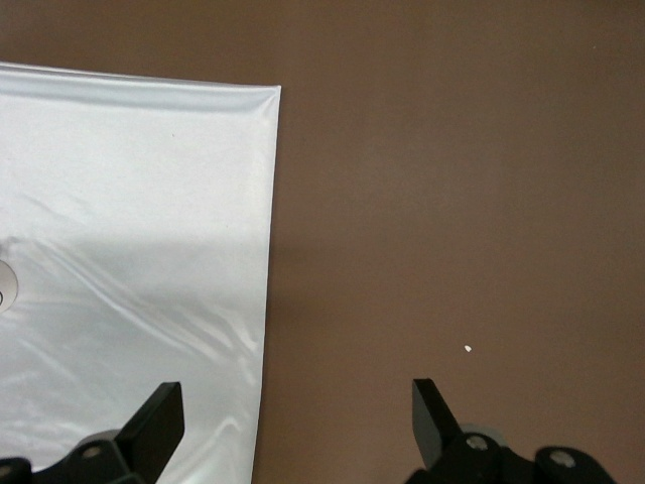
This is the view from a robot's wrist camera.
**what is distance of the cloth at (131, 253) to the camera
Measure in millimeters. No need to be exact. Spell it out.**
five hundred forty-four millimetres

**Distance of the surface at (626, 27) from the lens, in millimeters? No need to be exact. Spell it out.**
five hundred thirty millimetres

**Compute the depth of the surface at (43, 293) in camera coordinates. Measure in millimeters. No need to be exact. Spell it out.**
five hundred forty-nine millimetres

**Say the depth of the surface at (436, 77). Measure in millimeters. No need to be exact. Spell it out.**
five hundred thirty millimetres

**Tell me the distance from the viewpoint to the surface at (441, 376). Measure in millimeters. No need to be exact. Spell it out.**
five hundred eighty-one millimetres

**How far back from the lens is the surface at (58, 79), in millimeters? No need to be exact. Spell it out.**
five hundred sixteen millimetres

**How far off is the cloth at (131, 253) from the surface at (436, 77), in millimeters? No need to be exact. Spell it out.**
four hundred eighty-eight millimetres

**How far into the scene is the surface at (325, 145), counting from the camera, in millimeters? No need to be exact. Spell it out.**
five hundred forty millimetres

